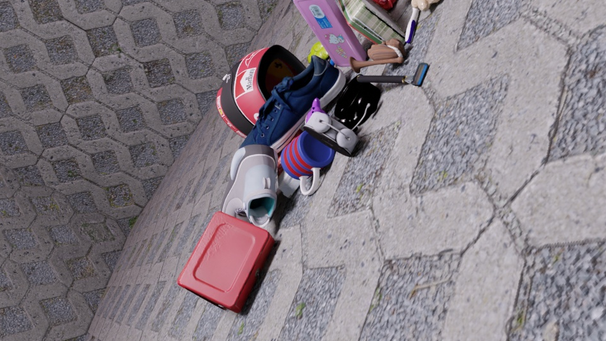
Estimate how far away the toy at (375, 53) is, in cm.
102.9
